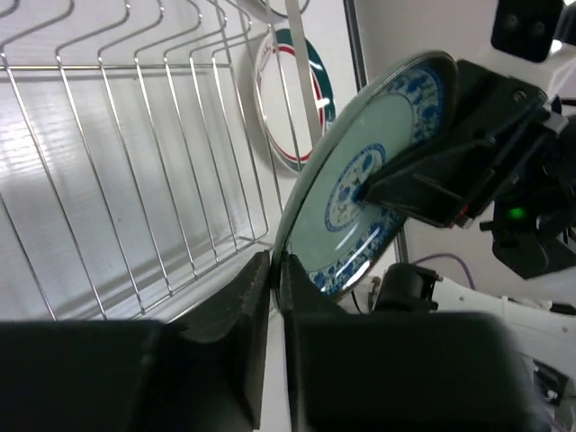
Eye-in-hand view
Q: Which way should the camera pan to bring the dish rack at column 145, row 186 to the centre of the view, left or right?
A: left
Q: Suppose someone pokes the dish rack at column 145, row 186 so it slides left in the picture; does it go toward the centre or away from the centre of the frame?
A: away from the centre
